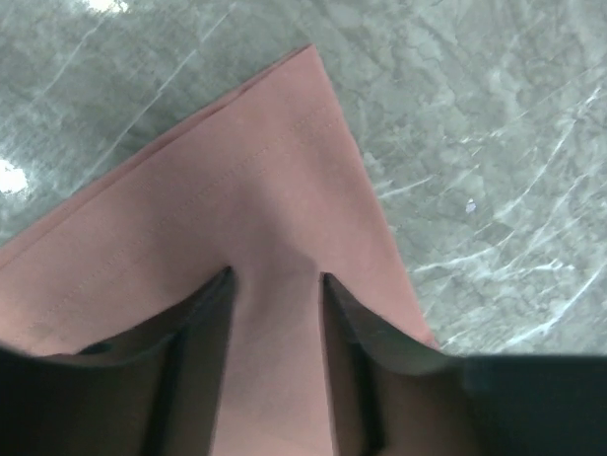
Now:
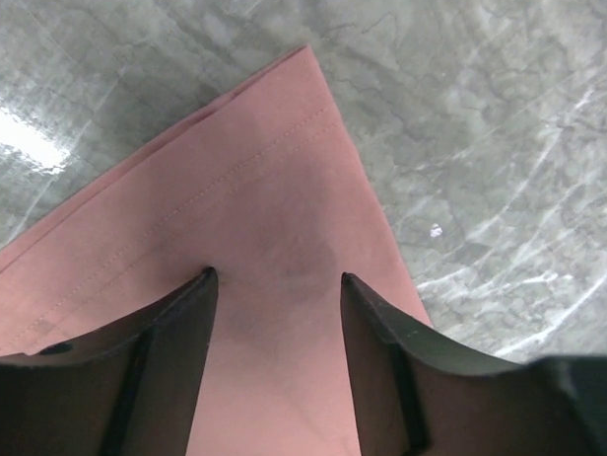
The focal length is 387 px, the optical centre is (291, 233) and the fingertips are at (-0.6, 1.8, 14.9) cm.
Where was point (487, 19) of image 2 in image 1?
[527, 9]
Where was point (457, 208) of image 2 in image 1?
[489, 185]
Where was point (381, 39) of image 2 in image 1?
[446, 14]
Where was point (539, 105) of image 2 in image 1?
[560, 95]
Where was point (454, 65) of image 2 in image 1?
[499, 47]
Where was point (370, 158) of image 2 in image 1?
[425, 125]
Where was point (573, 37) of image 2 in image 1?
[589, 37]
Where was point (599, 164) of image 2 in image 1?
[601, 158]
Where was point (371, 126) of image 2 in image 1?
[430, 95]
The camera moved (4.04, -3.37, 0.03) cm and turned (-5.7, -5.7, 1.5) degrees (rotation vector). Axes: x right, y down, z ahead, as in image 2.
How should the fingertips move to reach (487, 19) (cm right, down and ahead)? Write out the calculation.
In image 1: (527, 9)
Lens distortion: small
Without the rotation = (527, 9) rotated by (5.7, 5.7, -1.5) degrees = (596, -73)
Shift in x = 596 - 487 = 109 px
Pixels from centre = 596 - 291 = 305 px
Depth = (focal length * move right - pixels from centre * move ahead) / shift = (387 * 4.04 - 305 * 0.03) / 109 = (1563.48 - 9.15) / 109 = 1554.33 / 109 = 14.3 cm
Right of the camera: about 7.4 cm
Down from the camera: about -8.1 cm
From the fingertips = (right, down, depth) - fingertips = (7.4, -8.1, 14.3) - (-0.6, 1.8, 14.9) = (8.0, -9.9, -0.6) cm
Is that point where the fingertips would close? no
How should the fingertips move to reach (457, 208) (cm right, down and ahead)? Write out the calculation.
In image 1: (489, 185)
Lens distortion: small
Without the rotation = (489, 185) rotated by (5.7, 5.7, -1.5) degrees = (543, 135)
Shift in x = 543 - 457 = 86 px
Pixels from centre = 543 - 291 = 252 px
Depth = (focal length * move right - pixels from centre * move ahead) / shift = (387 * 4.04 - 252 * 0.03) / 86 = (1563.48 - 7.56) / 86 = 1555.92 / 86 = 18.1 cm
Right of the camera = (x - centre x) * depth / focal length = (457 - 291) * 18.1 / 387 = 7.8 cm
Down from the camera = (y - centre y) * depth / focal length = (208 - 233) * 18.1 / 387 = -1.2 cm
From the fingertips = (right, down, depth) - fingertips = (7.8, -1.2, 18.1) - (-0.6, 1.8, 14.9) = (8.4, -3.0, 3.2) cm
Is that point where the fingertips would close? no
